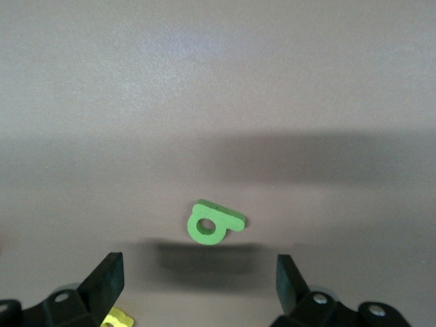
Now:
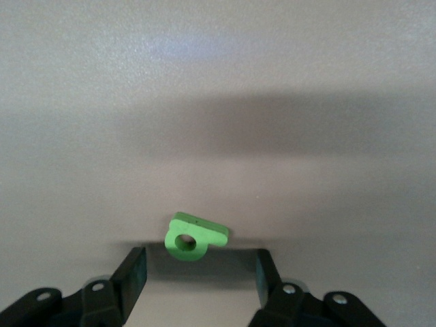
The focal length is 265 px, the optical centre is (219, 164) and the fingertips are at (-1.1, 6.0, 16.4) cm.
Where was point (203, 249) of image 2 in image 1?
[221, 233]
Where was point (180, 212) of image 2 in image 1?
[202, 199]
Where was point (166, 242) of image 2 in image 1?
[188, 226]
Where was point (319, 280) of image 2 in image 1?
[331, 278]
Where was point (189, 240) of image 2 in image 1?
[209, 226]
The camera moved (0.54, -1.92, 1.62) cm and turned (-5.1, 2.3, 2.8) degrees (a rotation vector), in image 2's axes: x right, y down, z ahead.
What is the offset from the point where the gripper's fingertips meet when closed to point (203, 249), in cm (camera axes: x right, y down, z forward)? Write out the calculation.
In image 1: (221, 233)
Lens distortion: small
Corrected for the turn = (221, 233) rotated by (5.1, -2.3, -2.8) degrees = (213, 208)
Shift in y = 208 − 249 = -41 px
Pixels from centre = 208 − 164 = 44 px
Depth = (focal length × move down − pixels from centre × move ahead) ÷ shift = (265 × (-1.92) − 44 × 1.62) ÷ (-41) = (-508.8 − 71.28) ÷ (-41) = -580.08 ÷ (-41) = 14.1 cm
Right of the camera = (x − centre x) × depth ÷ focal length = (203 − 219) × 14.1 ÷ 265 = -0.9 cm
Down from the camera = (y − centre y) × depth ÷ focal length = (249 − 164) × 14.1 ÷ 265 = 4.5 cm
Offset = (right, down, depth) − fingertips = (-0.9, 4.5, 14.1) − (-1.1, 6.0, 16.4) = (0.2, -1.5, -2.3) cm
Between the fingers? maybe
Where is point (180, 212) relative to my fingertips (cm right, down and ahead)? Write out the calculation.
In image 1: (202, 199)
Lens distortion: small
Corrected for the turn = (202, 199) rotated by (5.1, -2.3, -2.8) degrees = (193, 176)
Shift in y = 176 − 212 = -36 px
Pixels from centre = 176 − 164 = 12 px
Depth = (focal length × move down − pixels from centre × move ahead) ÷ shift = (265 × (-1.92) − 12 × 1.62) ÷ (-36) = (-508.8 − 19.44) ÷ (-36) = -528.24 ÷ (-36) = 14.7 cm
Right of the camera = (x − centre x) × depth ÷ focal length = (180 − 219) × 14.7 ÷ 265 = -2.2 cm
Down from the camera = (y − centre y) × depth ÷ focal length = (212 − 164) × 14.7 ÷ 265 = 2.7 cm
Offset = (right, down, depth) − fingertips = (-2.2, 2.7, 14.7) − (-1.1, 6.0, 16.4) = (-1.1, -3.3, -1.7) cm
Between the fingers? no
